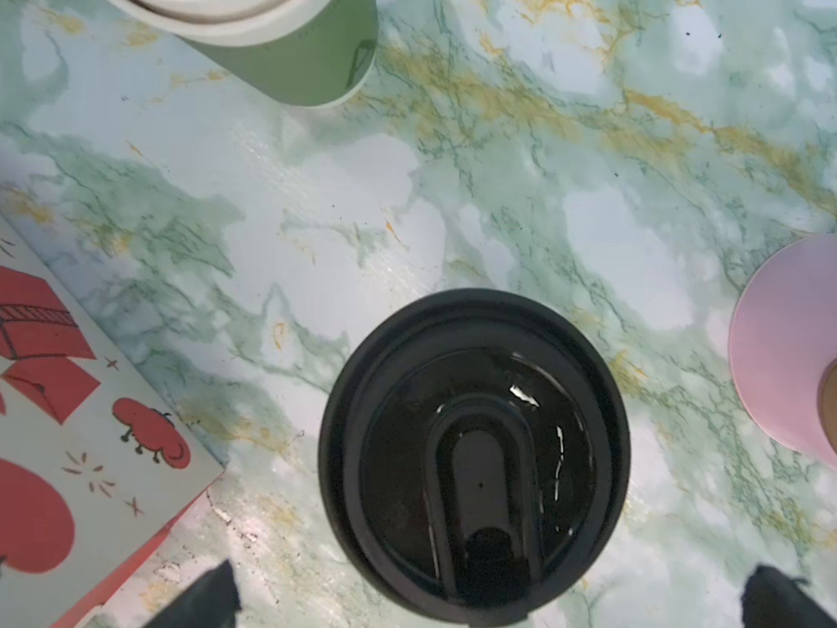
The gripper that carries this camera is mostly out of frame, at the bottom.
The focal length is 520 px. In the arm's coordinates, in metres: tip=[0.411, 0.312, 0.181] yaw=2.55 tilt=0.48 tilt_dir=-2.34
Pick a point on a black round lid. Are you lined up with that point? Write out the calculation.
Black round lid: pixel (473, 430)
Where the gripper would land: (461, 513)
Error right in the image ~ 0.002 m
Error up in the image ~ 0.020 m
Image right, in the arm's axes = (cos(yaw), sin(yaw)) = (cos(2.55), sin(2.55)) = (-0.830, 0.558)
Image up, in the arm's axes = (-sin(yaw), cos(yaw)) = (-0.558, -0.830)
Move = error right * image right + error up * image up = 0.002 * (-0.830, 0.558) + 0.020 * (-0.558, -0.830) = (-0.013, -0.015) m
Goal = tip + move = (0.411, 0.312) + (-0.013, -0.015) = (0.398, 0.297) m
Distance to move = sqrt((-0.013)**2 + (-0.015)**2) = 0.01985 m
Lined up (within 0.02 m)? 0.01985 < 0.02, so yes
